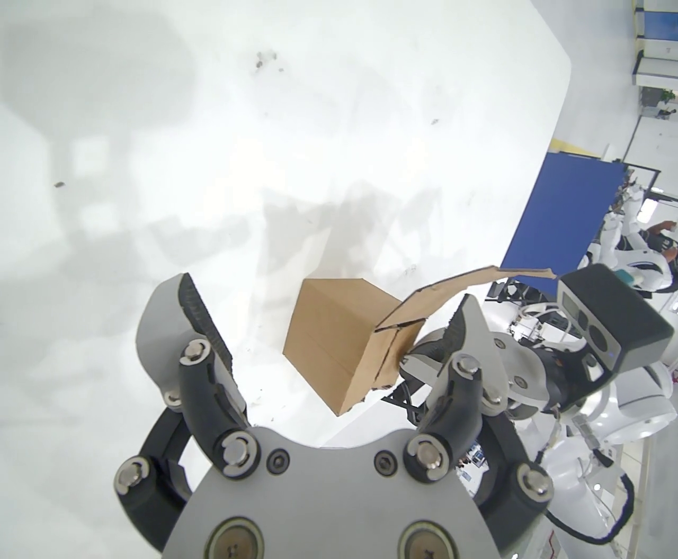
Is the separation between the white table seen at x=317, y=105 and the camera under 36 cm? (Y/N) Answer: Y.
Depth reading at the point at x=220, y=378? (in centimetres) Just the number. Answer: 7.9
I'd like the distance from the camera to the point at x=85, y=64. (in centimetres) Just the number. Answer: 8.5
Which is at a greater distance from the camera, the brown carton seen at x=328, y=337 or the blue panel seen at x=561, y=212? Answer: blue panel
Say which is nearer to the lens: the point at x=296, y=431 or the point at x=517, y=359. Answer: point at x=517, y=359
